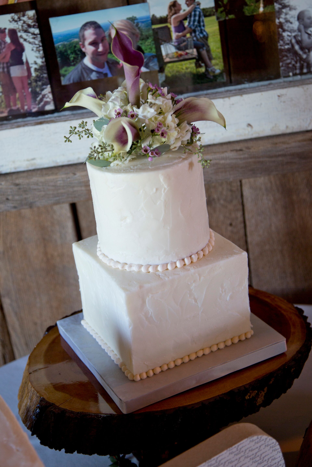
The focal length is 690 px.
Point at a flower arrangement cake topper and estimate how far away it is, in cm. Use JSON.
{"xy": [140, 115], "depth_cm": 90.1}
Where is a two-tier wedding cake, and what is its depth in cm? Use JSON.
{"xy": [155, 231], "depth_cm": 94.2}
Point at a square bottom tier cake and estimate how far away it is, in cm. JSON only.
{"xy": [164, 306], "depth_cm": 95.1}
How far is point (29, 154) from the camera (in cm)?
132.0
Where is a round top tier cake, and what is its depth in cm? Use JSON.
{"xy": [151, 209], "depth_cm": 93.0}
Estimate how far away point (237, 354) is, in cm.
99.3
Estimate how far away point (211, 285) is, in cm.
97.7
